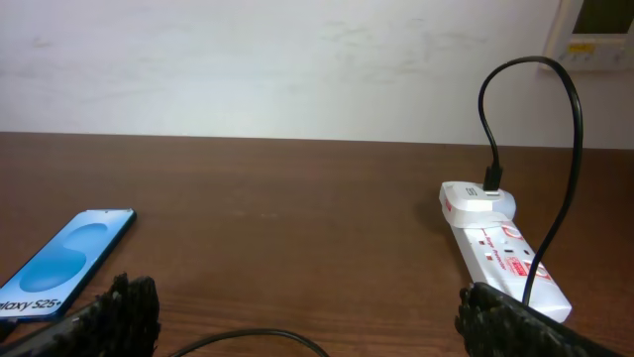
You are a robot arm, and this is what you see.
the phone offset from gripper (L/R): left: 25.7 cm
jaw tips to the phone forward along the gripper's pointing direction: 15.4 cm
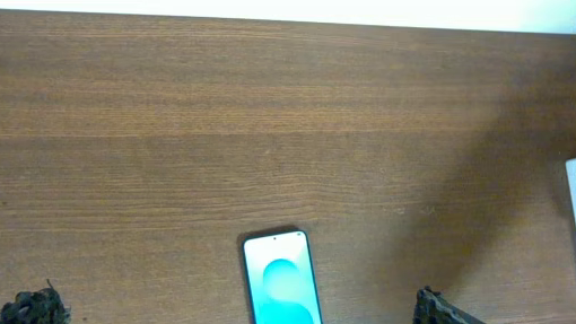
the phone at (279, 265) offset from gripper (L/R): right: 3.7 cm
jaw tips to the phone forward along the gripper's pointing direction: 25.7 cm
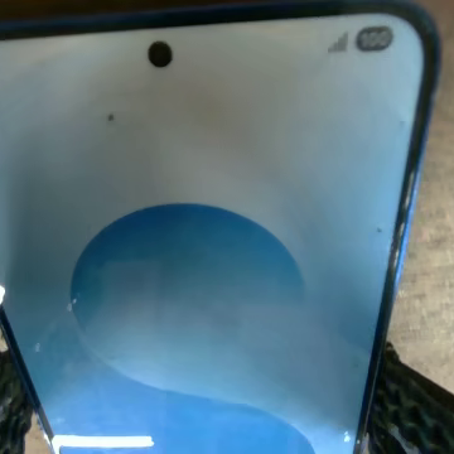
the phone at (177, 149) offset from gripper (L/R): left: 0.3 cm
